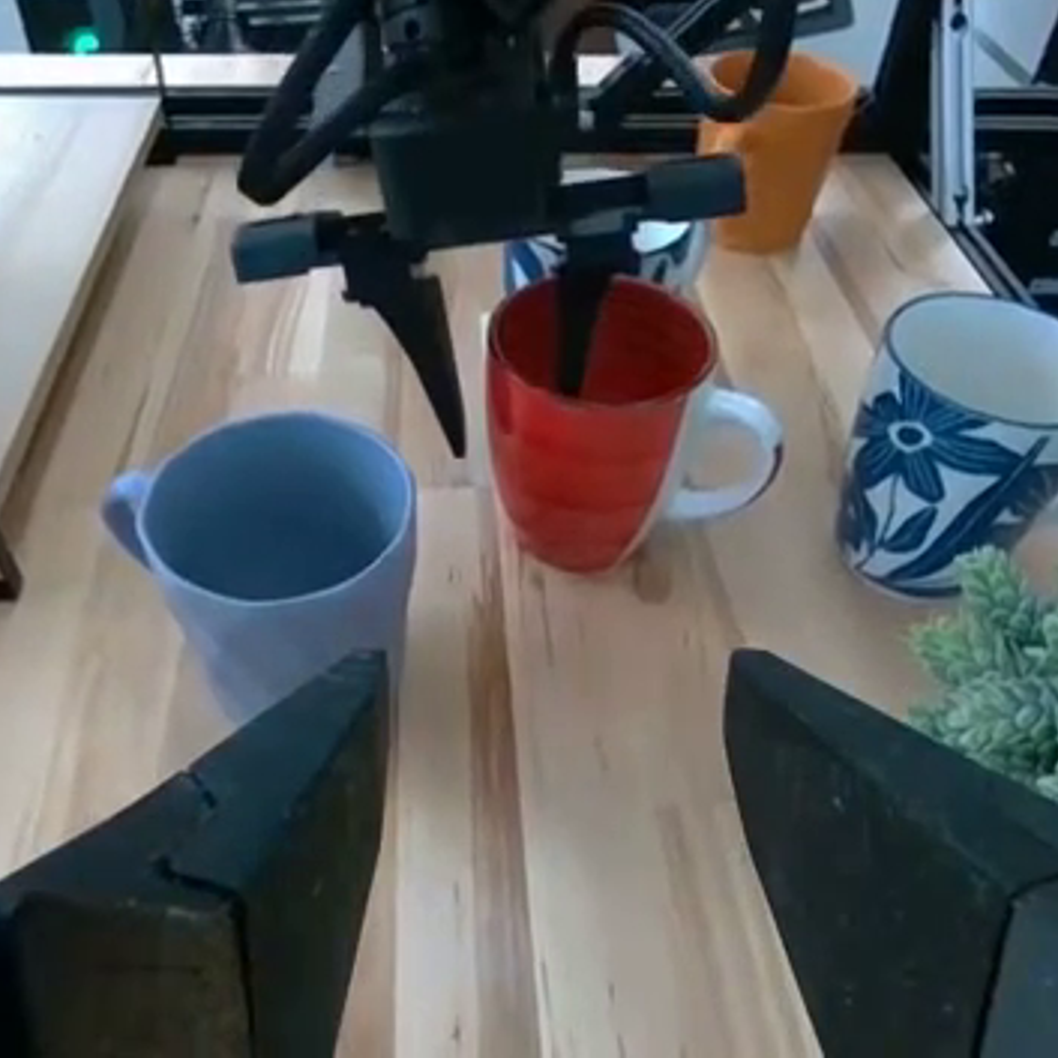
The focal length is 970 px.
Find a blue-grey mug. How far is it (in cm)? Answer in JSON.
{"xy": [268, 523], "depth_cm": 36.4}
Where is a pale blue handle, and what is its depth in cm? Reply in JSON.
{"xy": [127, 493], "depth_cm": 33.7}
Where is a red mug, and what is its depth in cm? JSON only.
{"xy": [591, 448], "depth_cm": 35.8}
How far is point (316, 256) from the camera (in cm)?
34.6
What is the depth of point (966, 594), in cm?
29.3
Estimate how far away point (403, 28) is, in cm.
29.3
